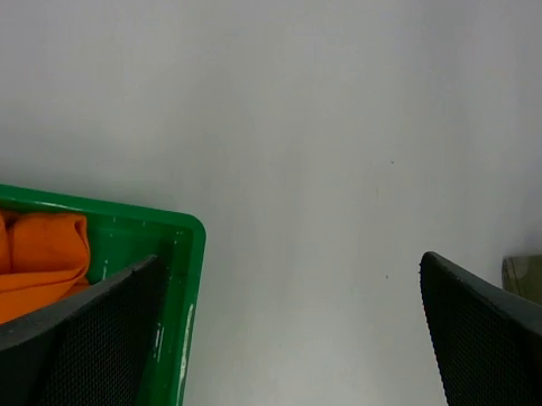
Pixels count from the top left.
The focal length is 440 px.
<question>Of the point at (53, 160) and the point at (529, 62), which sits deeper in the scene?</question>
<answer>Of the point at (53, 160) and the point at (529, 62), the one sitting further away is the point at (529, 62).</answer>
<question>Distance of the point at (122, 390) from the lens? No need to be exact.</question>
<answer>The camera sees the point at (122, 390) at a depth of 115 millimetres.</answer>
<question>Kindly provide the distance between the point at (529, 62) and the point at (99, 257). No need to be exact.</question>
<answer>The direct distance between the point at (529, 62) and the point at (99, 257) works out to 648 millimetres.</answer>
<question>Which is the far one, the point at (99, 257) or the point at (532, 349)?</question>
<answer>From the camera's viewpoint, the farther of the point at (99, 257) and the point at (532, 349) is the point at (99, 257).</answer>
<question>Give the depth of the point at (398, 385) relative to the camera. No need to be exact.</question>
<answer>From where the picture was taken, the point at (398, 385) is about 483 millimetres away.</answer>
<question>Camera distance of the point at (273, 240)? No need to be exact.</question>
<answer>Seen from the camera, the point at (273, 240) lies at a depth of 459 millimetres.</answer>
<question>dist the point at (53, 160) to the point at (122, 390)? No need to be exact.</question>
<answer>Going straight from the point at (53, 160) to the point at (122, 390) covers 337 millimetres.</answer>
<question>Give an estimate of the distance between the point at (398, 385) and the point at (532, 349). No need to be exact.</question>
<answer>The distance of the point at (398, 385) from the point at (532, 349) is about 455 millimetres.</answer>
